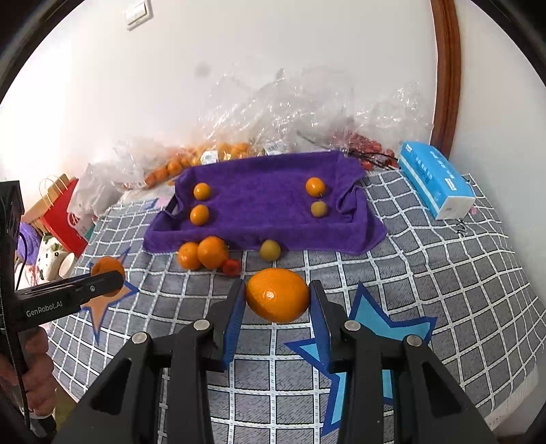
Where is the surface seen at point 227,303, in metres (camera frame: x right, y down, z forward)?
(-0.023, 0.033, 0.092)

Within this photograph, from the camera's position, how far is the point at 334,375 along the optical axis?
0.544 feet

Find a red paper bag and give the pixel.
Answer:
(63, 218)

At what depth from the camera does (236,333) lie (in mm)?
86

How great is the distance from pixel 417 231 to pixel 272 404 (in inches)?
11.35

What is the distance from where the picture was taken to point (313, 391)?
159 mm

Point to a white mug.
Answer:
(55, 261)

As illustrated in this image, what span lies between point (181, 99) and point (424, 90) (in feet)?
2.207

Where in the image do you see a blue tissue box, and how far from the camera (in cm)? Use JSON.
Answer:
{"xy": [436, 180], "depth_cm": 25.2}

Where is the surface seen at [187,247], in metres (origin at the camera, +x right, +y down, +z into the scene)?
(-0.127, 0.020, 0.279)

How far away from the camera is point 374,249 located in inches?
10.28

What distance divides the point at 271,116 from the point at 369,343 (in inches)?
17.70

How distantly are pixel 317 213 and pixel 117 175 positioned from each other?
1.476 ft

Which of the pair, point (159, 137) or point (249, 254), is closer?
point (249, 254)

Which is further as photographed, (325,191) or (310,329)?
(325,191)

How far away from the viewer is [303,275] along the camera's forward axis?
0.850 feet

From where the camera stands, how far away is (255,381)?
0.173 meters

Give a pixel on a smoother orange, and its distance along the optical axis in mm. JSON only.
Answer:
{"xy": [278, 297], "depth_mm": 103}

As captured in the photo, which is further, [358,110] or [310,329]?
[358,110]

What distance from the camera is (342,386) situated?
158 mm

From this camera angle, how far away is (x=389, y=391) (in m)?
0.141
